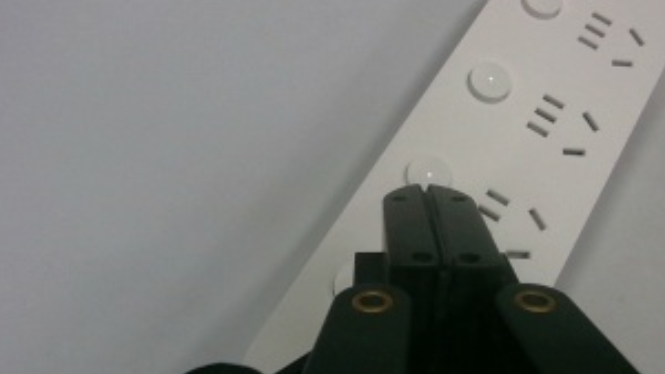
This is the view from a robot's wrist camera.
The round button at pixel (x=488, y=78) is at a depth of 16.5 cm.
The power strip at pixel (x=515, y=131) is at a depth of 16.1 cm.
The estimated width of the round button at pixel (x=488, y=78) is 1.5 cm.
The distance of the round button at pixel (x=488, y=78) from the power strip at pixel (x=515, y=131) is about 2.1 cm.
